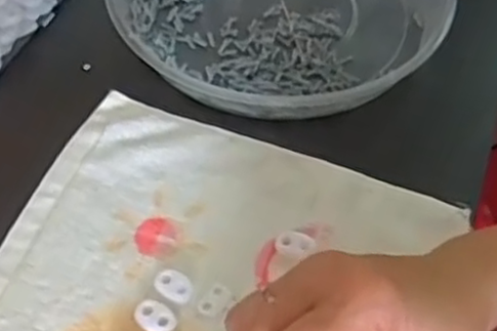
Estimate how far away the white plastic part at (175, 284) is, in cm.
38.3
